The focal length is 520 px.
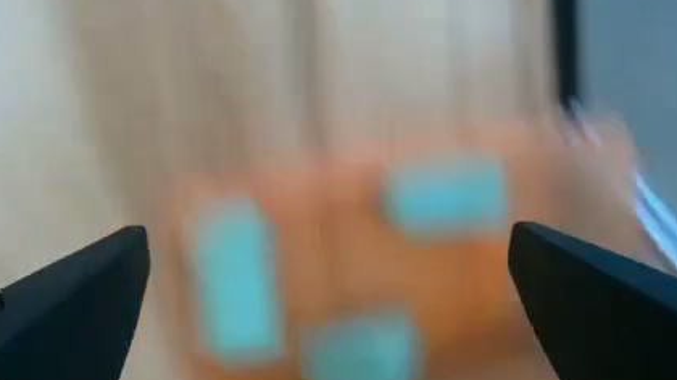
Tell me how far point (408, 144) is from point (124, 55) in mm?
131

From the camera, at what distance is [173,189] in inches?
7.95

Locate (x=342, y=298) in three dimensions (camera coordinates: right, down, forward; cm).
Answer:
(0.1, 5.1, 25.1)

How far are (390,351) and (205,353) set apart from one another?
0.095 metres

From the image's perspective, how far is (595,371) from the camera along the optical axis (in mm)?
89

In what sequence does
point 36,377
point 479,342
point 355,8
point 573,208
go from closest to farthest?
1. point 36,377
2. point 355,8
3. point 573,208
4. point 479,342

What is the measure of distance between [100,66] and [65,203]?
0.053 meters

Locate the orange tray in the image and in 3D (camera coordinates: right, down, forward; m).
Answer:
(315, 211), at (-0.011, 0.009, 0.233)

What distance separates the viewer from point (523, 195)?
257 millimetres

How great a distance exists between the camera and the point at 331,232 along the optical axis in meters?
0.239

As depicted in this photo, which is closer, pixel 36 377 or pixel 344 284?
pixel 36 377

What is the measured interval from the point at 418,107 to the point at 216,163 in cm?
9.8

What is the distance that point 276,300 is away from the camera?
0.235 m

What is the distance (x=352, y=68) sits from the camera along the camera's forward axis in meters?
0.227

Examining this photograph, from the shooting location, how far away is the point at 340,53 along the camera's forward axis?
0.731ft

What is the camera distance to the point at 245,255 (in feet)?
0.734

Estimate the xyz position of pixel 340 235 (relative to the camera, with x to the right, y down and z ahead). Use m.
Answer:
(0.000, 0.021, 0.242)

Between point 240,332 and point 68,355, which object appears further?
point 240,332
